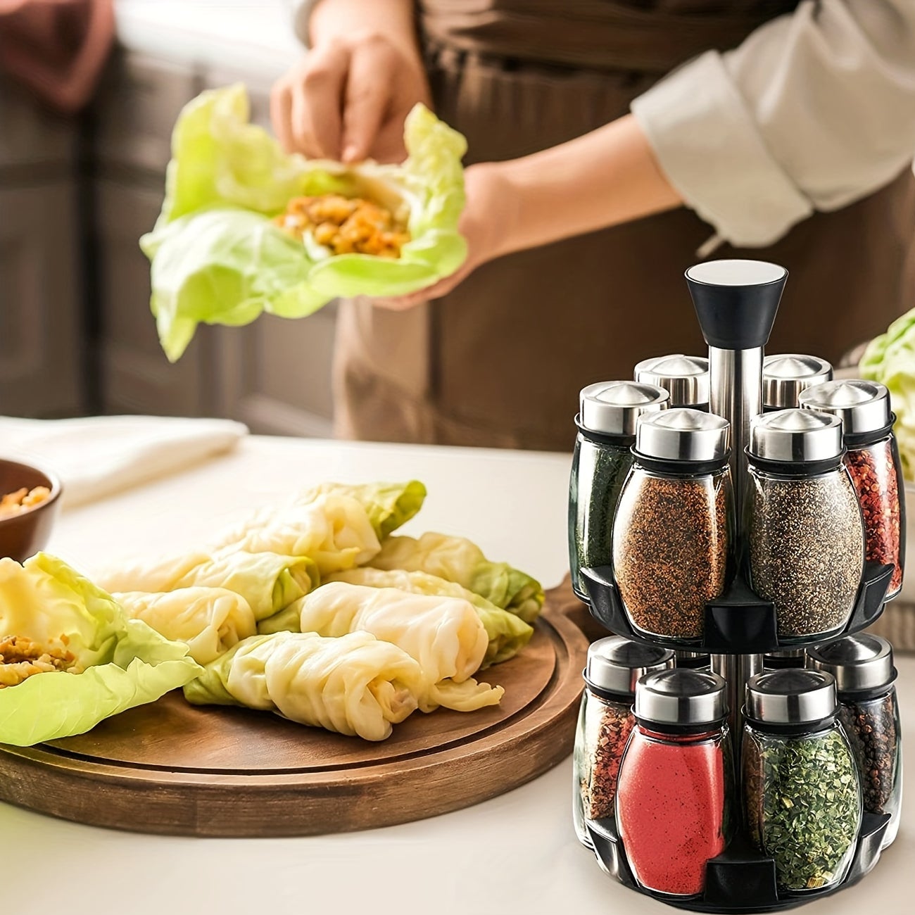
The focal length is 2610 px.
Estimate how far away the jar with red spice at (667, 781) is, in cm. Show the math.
Endpoints: (686, 669), (664, 895)
Real size ≈ 9.8 cm
Apparent size = sqrt((686 - 664)^2 + (895 - 669)^2) = 227 px
Depth = focal length * real size / apparent size = 2610 * 9.8 / 227 = 112.7 cm
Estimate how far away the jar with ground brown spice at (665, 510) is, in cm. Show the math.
Endpoints: (681, 408), (666, 639)
Real size ≈ 9.9 cm
Apparent size = sqrt((681 - 666)^2 + (639 - 408)^2) = 231 px
Depth = focal length * real size / apparent size = 2610 * 9.9 / 231 = 111.9 cm
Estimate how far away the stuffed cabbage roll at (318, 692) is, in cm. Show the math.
Endpoints: (206, 665), (416, 709)
Real size ≈ 10.4 cm
Apparent size = sqrt((416 - 206)^2 + (709 - 665)^2) = 215 px
Depth = focal length * real size / apparent size = 2610 * 10.4 / 215 = 126.3 cm
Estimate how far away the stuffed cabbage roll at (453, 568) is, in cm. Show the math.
Endpoints: (384, 540), (544, 598)
Real size ≈ 9.2 cm
Apparent size = sqrt((544 - 384)^2 + (598 - 540)^2) = 170 px
Depth = focal length * real size / apparent size = 2610 * 9.2 / 170 = 141.2 cm
